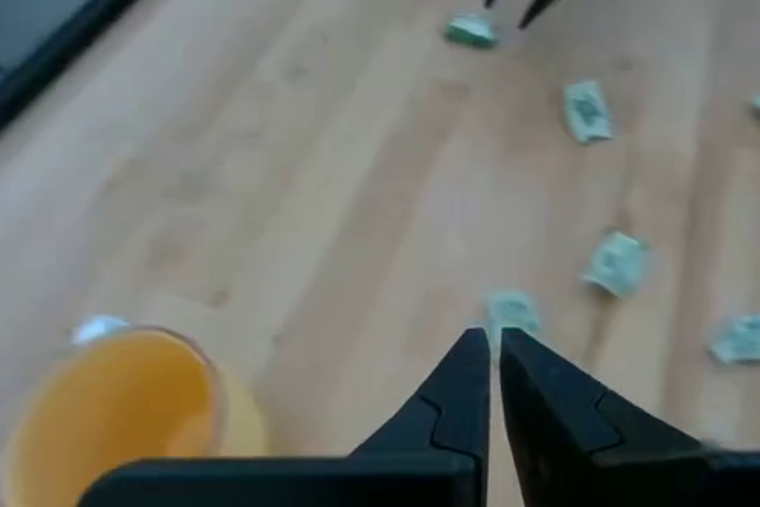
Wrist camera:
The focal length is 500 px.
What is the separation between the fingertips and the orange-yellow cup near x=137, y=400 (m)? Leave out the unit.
0.205
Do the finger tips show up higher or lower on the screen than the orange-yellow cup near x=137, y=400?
higher
